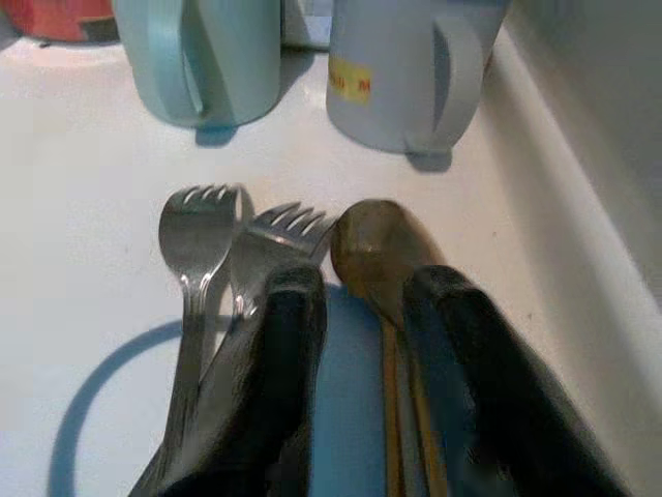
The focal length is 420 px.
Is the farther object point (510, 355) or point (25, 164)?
point (25, 164)

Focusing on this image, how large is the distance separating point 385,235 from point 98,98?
172mm

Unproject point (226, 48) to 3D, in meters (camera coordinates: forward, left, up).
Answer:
(0.185, 0.045, 0.087)

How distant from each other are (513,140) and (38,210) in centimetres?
20.1

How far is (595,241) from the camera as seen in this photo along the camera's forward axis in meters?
0.134

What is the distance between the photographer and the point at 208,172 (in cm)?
19.1

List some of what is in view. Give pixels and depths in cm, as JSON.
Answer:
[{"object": "bronze-coloured spoon", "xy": [374, 240], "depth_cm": 16.4}]

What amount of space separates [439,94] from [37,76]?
0.713ft

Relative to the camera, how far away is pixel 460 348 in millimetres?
69

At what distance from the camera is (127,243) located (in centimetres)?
15.9

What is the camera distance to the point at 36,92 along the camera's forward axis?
0.222 metres

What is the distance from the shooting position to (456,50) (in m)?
0.158

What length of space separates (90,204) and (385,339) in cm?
13.0

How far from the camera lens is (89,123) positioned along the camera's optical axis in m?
0.208

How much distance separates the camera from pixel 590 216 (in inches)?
5.48

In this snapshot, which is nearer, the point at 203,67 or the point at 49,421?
the point at 49,421

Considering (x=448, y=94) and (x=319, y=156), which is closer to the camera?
(x=448, y=94)

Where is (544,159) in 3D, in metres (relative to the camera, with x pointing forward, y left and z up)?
(0.164, -0.086, 0.033)
